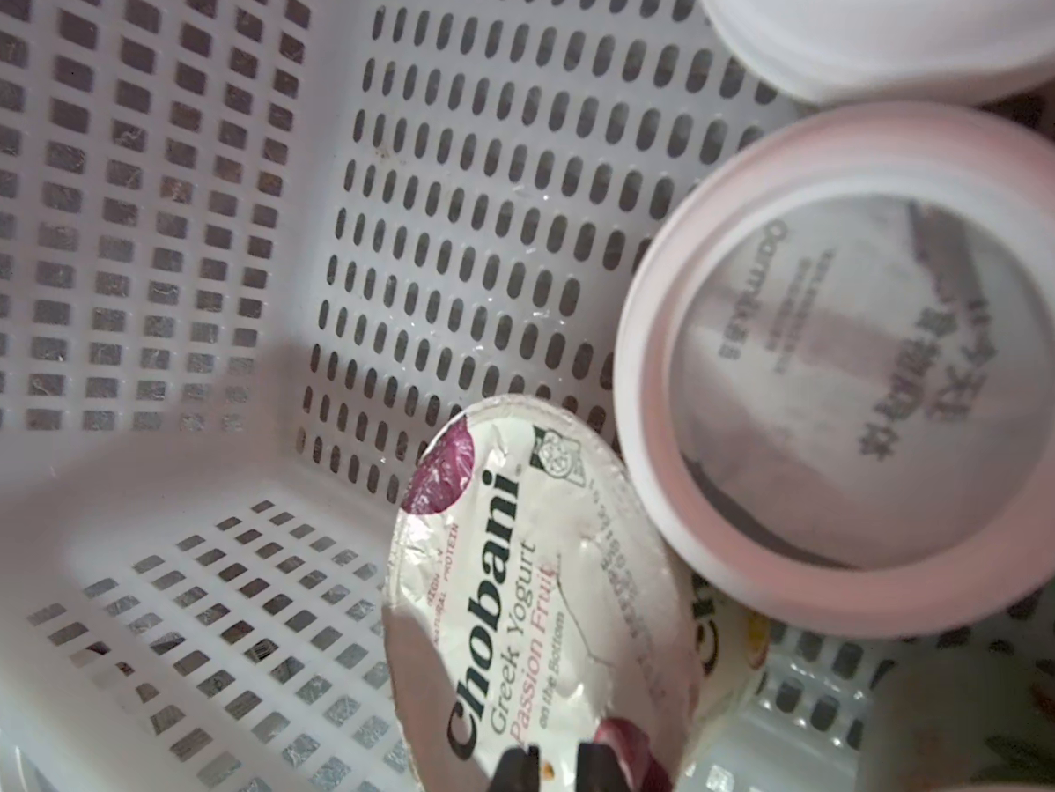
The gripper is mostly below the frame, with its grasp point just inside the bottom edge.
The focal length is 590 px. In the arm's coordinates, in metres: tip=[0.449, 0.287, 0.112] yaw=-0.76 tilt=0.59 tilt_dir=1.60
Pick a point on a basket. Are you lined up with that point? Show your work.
Basket: pixel (280, 185)
Going straight down, the gripper lands at: (588, 735)
Offset right in the picture: about -0.141 m
Offset up in the picture: about 0.129 m
Picture right, in the arm's axes = (cos(yaw), sin(yaw)) = (cos(-0.76), sin(-0.76)) = (0.725, -0.689)
Picture up, in the arm's axes = (-sin(yaw), cos(yaw)) = (0.689, 0.725)
Move = offset right * picture right + offset up * picture up = -0.141 * (0.725, -0.689) + 0.129 * (0.689, 0.725) = (-0.013, 0.191) m
Goal = tip + move = (0.449, 0.287) + (-0.013, 0.191) = (0.436, 0.478) m
Length of the move = sqrt((-0.013)^2 + 0.191^2) = 0.191 m
Lined up (within 0.02 m)? 0.191 >= 0.02, so no
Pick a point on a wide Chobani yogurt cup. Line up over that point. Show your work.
Wide Chobani yogurt cup: pixel (550, 618)
Going straight down, the gripper lands at: (588, 735)
Offset right in the picture: about -0.011 m
Offset up in the picture: about 0.017 m
Picture right, in the arm's axes = (cos(yaw), sin(yaw)) = (cos(-0.76), sin(-0.76)) = (0.725, -0.689)
Picture up, in the arm's axes = (-sin(yaw), cos(yaw)) = (0.689, 0.725)
Move = offset right * picture right + offset up * picture up = -0.011 * (0.725, -0.689) + 0.017 * (0.689, 0.725) = (0.004, 0.020) m
Goal = tip + move = (0.449, 0.287) + (0.004, 0.020) = (0.453, 0.307) m
Length of the move = sqrt(0.004^2 + 0.020^2) = 0.02040 m
Lined up to begin with (within 0.02 m)? 0.02040 >= 0.02, so no
